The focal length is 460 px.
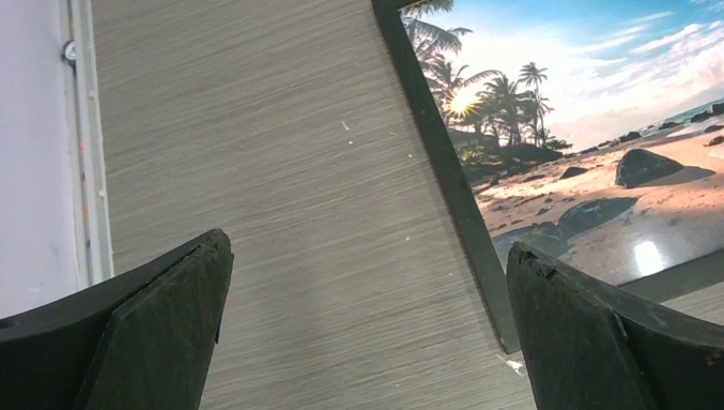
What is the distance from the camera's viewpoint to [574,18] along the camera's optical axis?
39.6cm

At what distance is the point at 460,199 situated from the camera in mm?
378

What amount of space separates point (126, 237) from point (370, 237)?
9.14 inches

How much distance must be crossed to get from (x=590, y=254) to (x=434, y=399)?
0.16 m

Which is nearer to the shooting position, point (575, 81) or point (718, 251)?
point (718, 251)

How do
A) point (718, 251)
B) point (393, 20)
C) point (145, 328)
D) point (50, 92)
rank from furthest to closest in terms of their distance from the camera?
point (50, 92) → point (393, 20) → point (718, 251) → point (145, 328)

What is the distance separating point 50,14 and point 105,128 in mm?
219

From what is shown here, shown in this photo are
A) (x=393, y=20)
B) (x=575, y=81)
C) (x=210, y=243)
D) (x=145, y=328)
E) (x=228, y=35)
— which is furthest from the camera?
(x=228, y=35)

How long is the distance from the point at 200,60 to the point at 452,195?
29.3 centimetres

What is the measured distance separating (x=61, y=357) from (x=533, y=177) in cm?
35.4

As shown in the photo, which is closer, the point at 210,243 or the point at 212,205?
the point at 210,243

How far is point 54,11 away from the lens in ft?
1.89

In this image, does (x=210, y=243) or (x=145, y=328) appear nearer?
(x=145, y=328)

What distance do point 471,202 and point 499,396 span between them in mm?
149

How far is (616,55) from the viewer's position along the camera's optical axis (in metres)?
0.38

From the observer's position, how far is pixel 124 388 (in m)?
0.09

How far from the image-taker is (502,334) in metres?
0.35

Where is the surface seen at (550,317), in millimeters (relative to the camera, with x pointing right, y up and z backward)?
(46, -27, -111)

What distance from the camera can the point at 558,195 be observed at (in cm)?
36.2

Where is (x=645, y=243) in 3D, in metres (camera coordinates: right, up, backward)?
(0.215, -0.029, -0.341)

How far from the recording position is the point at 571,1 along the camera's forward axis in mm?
400

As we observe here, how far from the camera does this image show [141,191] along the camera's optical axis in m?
0.45

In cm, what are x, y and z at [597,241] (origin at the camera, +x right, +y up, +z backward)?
(18.1, -2.8, -34.8)
